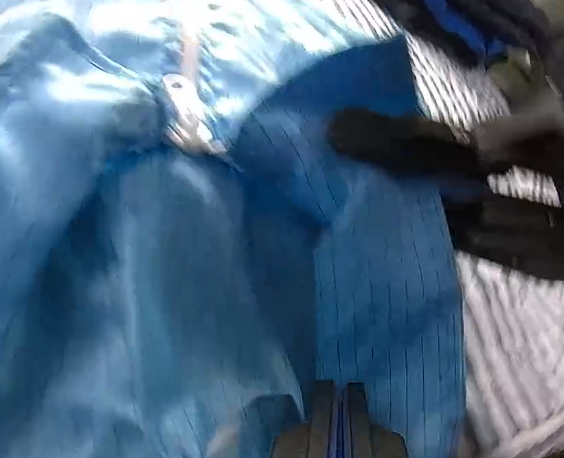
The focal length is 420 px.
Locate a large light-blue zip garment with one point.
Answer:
(61, 182)

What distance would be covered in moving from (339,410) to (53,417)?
0.265 ft

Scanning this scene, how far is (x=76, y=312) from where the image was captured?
0.105 meters

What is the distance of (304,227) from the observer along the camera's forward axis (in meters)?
0.144

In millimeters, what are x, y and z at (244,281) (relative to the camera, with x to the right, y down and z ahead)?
(-11, 15, 126)

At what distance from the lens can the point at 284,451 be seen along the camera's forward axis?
0.092 meters

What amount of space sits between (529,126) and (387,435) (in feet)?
0.335

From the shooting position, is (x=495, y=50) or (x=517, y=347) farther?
(x=495, y=50)

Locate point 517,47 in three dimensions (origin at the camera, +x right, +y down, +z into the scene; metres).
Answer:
(0.340, -0.288, 0.528)

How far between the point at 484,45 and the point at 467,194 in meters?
0.523

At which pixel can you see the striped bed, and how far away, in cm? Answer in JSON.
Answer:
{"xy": [514, 333], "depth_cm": 25.1}

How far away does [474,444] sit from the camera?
0.585 feet

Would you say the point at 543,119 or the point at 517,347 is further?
the point at 517,347

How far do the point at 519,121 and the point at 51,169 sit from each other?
0.137 meters

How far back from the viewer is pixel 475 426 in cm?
18.5

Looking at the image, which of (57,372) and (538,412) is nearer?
(57,372)

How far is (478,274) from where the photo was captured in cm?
25.9

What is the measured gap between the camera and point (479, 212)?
0.143 m

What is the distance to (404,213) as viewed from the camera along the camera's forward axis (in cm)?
13.4
